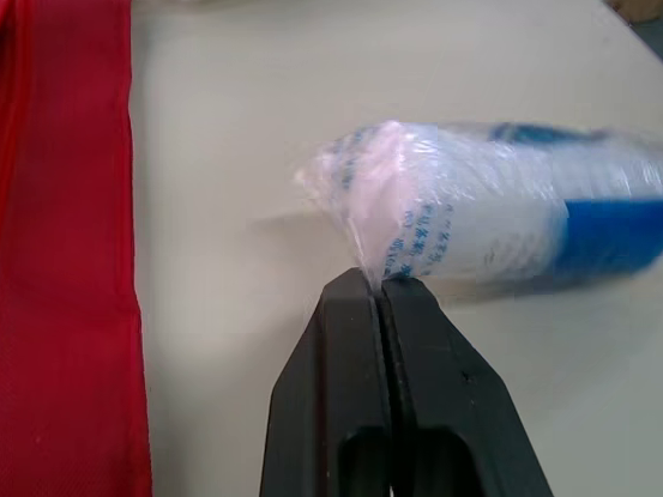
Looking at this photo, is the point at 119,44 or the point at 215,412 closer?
the point at 215,412

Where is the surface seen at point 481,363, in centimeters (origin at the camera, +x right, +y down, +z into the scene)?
(2.2, 1.7, 6.9)

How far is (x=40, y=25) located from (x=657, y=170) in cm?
19.3

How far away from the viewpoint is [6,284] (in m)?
0.104

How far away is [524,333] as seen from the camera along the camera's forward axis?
0.373ft

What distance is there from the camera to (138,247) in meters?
0.117

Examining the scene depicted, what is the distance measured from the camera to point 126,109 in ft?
0.468

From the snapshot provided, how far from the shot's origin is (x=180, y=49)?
164mm

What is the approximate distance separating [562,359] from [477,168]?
1.99 inches

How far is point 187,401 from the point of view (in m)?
0.097

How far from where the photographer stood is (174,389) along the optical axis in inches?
3.86

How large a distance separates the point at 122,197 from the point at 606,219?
119mm

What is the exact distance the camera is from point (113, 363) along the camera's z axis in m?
0.098

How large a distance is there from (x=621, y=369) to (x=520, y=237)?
42mm

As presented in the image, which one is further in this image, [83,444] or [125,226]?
[125,226]

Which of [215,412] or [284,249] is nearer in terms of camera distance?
[215,412]

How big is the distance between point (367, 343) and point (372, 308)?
1.3 centimetres

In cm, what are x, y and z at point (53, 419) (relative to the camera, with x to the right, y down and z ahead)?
(-5.4, 3.3, 9.0)

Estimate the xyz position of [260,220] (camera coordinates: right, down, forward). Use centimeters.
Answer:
(-1.9, -0.7, 12.4)

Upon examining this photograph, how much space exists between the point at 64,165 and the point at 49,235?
0.078 ft

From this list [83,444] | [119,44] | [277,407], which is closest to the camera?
[277,407]

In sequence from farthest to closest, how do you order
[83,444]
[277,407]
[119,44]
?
[119,44] > [83,444] > [277,407]

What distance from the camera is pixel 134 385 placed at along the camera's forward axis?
0.097 m
